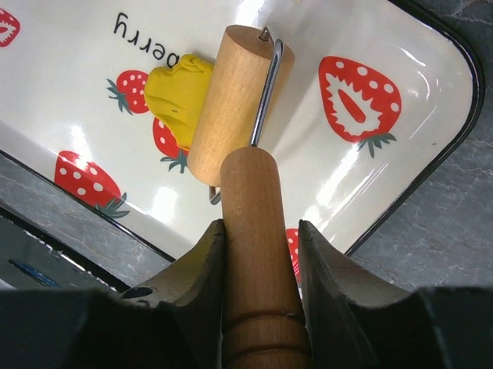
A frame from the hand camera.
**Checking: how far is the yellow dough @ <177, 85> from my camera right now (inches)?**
9.1 in

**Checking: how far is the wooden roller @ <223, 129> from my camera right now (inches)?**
7.8 in

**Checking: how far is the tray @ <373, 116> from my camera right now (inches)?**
8.3 in

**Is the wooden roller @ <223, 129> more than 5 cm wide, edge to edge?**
nope

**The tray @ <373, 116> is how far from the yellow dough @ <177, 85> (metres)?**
0.133 m

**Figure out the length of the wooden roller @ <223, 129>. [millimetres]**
99 mm

